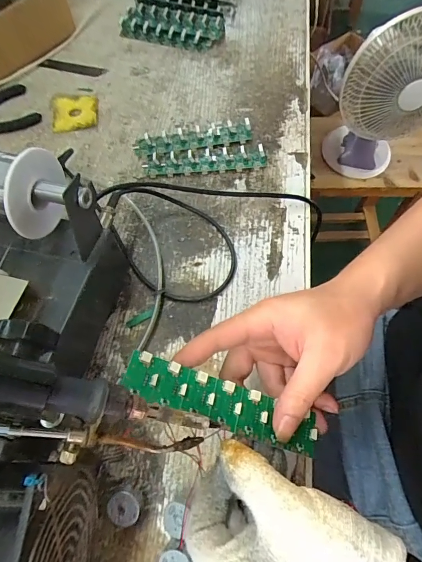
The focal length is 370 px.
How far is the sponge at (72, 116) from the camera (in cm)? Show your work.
Edge pixels: (52, 113), (98, 113)
Physical size ~ 5.9 cm
Size in the image = 98 - 52 = 46 px
Distance from the camera = focal length * physical size / size in the image = 370 * 5.9 / 46 = 47.5 cm
